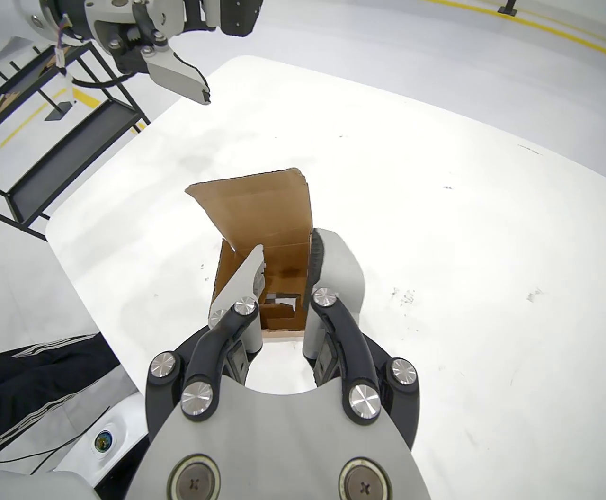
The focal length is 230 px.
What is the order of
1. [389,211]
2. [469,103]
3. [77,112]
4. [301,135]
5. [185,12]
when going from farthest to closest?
[77,112]
[469,103]
[301,135]
[389,211]
[185,12]

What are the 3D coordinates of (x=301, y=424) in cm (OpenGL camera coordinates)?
(0.5, -4.4, -5.5)

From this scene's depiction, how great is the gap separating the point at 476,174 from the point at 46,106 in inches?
130.79

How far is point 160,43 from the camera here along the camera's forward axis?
0.15 m

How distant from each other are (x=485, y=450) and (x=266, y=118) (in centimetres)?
53.5

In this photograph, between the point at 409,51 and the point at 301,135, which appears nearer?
the point at 301,135

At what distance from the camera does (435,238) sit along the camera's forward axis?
27.2 centimetres

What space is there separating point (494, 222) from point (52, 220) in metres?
0.74

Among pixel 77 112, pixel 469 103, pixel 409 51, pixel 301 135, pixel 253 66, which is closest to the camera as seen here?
pixel 301 135

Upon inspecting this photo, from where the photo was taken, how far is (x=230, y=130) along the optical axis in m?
0.42

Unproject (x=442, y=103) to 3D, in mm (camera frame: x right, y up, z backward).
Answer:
(952, 850, -1216)

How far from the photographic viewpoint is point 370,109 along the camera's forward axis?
37.4 centimetres

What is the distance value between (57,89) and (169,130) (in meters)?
2.79

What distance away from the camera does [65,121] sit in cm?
185.5

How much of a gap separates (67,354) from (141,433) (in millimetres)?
390

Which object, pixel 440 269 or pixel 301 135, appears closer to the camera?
pixel 440 269

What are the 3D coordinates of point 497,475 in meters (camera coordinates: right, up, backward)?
(0.203, -0.209, -0.176)

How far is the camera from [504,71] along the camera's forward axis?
1.20 m

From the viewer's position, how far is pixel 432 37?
1.42m

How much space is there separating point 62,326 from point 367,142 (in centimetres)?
157.6

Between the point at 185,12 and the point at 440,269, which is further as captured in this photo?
the point at 440,269

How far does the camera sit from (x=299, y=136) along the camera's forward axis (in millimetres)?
382

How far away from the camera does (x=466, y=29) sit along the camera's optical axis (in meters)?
1.39
